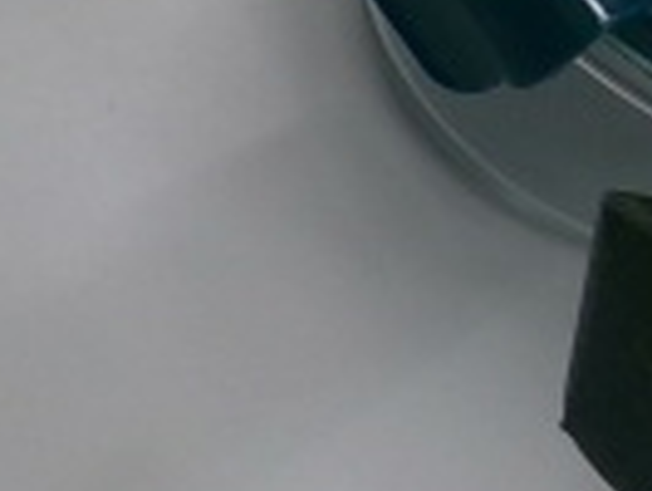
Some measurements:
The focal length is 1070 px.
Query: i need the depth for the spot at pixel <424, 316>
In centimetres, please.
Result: 20.4 cm
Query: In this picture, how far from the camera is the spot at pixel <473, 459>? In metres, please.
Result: 0.194 m
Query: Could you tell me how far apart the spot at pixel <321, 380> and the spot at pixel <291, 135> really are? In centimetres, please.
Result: 5.1 cm
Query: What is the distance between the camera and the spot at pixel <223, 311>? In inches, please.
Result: 7.5 in
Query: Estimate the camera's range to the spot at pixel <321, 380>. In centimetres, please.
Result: 19.0 cm
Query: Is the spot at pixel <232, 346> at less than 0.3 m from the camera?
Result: Yes
